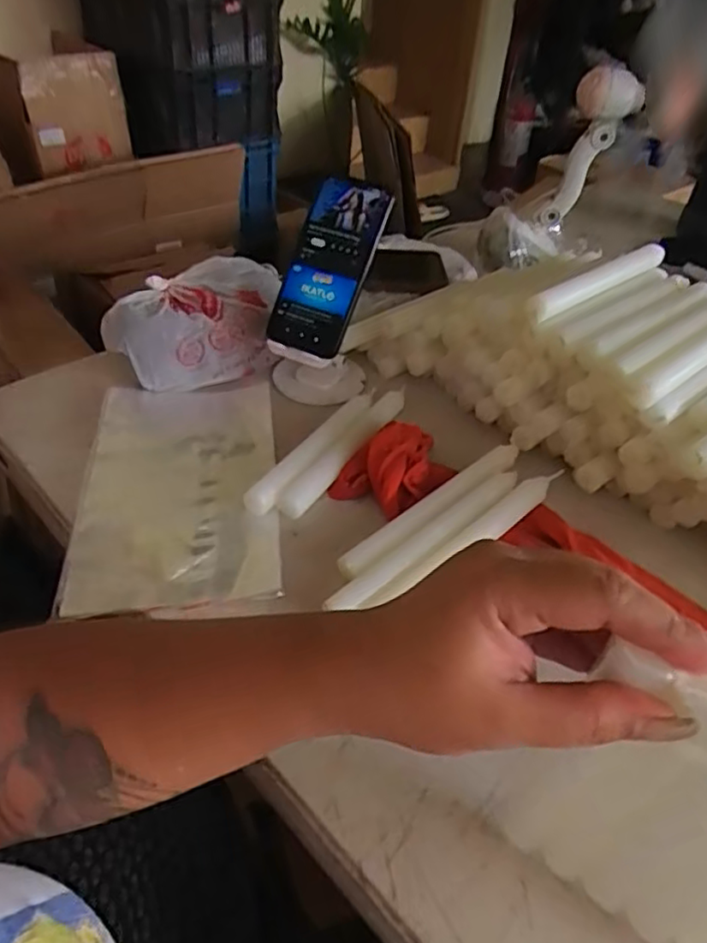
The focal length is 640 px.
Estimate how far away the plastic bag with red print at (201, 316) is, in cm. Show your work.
Edge pixels: (101, 339), (281, 284)
True span ~ 18.8 cm
Span in pixels = sqrt((281 - 101)**2 + (339 - 284)**2) = 188 px
Distance from the camera = focal length * true span / span in pixels = 640 * 18.8 / 188 = 64.0 cm
